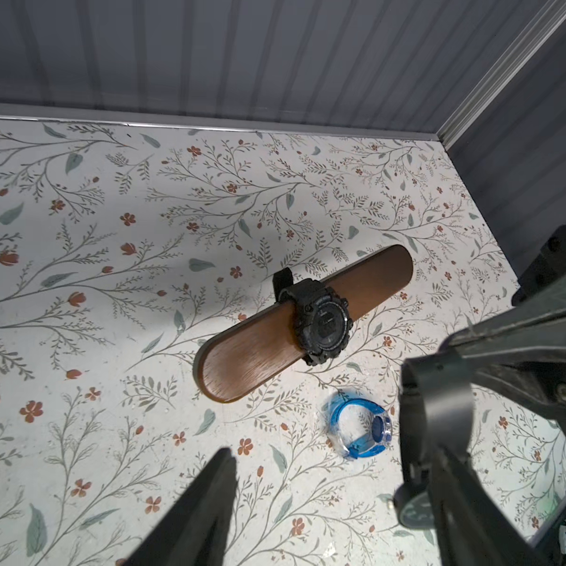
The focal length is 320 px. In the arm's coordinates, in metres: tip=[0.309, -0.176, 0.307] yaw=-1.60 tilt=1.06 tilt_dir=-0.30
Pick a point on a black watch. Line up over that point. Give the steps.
Black watch: at (322, 325)
Spot straight below the gripper: (204, 475)
Error right in the picture ≈ 0.053 m
Error up in the picture ≈ 0.098 m
Picture right, in the arm's axes = (cos(yaw), sin(yaw)) = (cos(-1.60), sin(-1.60)) = (-0.029, -1.000)
Picture up, in the arm's axes = (-sin(yaw), cos(yaw)) = (1.000, -0.029)
Move = error right × picture right + error up × picture up = 0.053 × (-0.029, -1.000) + 0.098 × (1.000, -0.029) = (0.096, -0.056) m
New position = tip + move = (0.309, -0.176) + (0.096, -0.056) = (0.405, -0.232) m
Length of the move = √(0.096² + (-0.056)²) = 0.111 m
Lined up before the move (within 0.02 m)? 0.111 ≥ 0.02, so no
